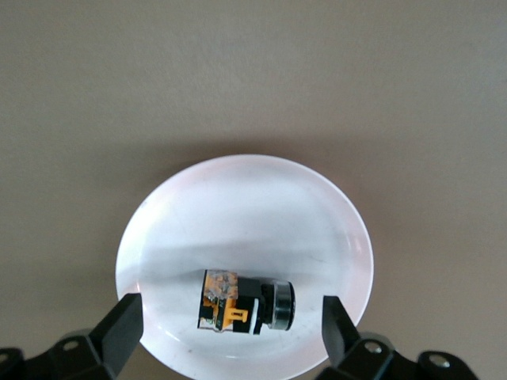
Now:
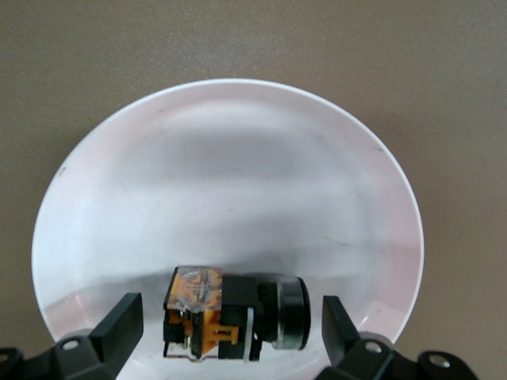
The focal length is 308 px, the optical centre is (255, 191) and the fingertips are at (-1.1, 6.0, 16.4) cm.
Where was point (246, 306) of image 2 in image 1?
[254, 297]
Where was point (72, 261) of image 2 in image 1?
[137, 262]
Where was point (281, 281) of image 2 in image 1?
[277, 283]
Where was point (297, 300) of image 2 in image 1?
[287, 297]
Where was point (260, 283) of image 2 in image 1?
[262, 284]
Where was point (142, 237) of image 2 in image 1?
[184, 248]
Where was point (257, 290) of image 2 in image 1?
[261, 288]
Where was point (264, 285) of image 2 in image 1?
[265, 285]
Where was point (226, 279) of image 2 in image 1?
[239, 279]
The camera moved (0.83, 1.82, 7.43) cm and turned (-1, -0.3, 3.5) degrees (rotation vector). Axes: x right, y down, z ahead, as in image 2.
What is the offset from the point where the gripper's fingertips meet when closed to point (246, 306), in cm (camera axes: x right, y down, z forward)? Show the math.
In image 1: (254, 297)
Lens distortion: small
Corrected for the turn = (254, 297) rotated by (1, 0.3, -3.5) degrees = (262, 291)
Disparity in x = 262 - 246 = 16 px
Pixels from centre = 262 - 255 = 7 px
Depth = (focal length * move right - pixels from centre * move ahead) / disparity = (308 * 0.83 - 7 * 7.43) / 16 = (255.64 - 52.01) / 16 = 203.63 / 16 = 12.7 cm
Right of the camera = (x - centre x) * depth / focal length = (246 - 255) * 12.7 / 308 = -0.4 cm
Down from the camera = (y - centre y) * depth / focal length = (306 - 191) * 12.7 / 308 = 4.7 cm
From the fingertips = (right, down, depth) - fingertips = (-0.4, 4.7, 12.7) - (-1.1, 6.0, 16.4) = (0.7, -1.3, -3.7) cm
Would closing now pinch that exact spot? maybe
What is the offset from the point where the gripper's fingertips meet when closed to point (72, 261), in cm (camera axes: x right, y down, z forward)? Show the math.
In image 1: (137, 262)
Lens distortion: small
Corrected for the turn = (137, 262) rotated by (1, 0.3, -3.5) degrees = (144, 263)
Disparity in x = 144 - 72 = 72 px
Pixels from centre = 144 - 255 = -111 px
Depth = (focal length * move right - pixels from centre * move ahead) / disparity = (308 * 0.83 - (-111) * 7.43) / 72 = (255.64 - (-824.73)) / 72 = 1080.37 / 72 = 15.0 cm
Right of the camera = (x - centre x) * depth / focal length = (72 - 255) * 15.0 / 308 = -8.9 cm
Down from the camera = (y - centre y) * depth / focal length = (261 - 191) * 15.0 / 308 = 3.4 cm
From the fingertips = (right, down, depth) - fingertips = (-8.9, 3.4, 15.0) - (-1.1, 6.0, 16.4) = (-7.8, -2.6, -1.4) cm
Would closing now pinch that exact spot? no
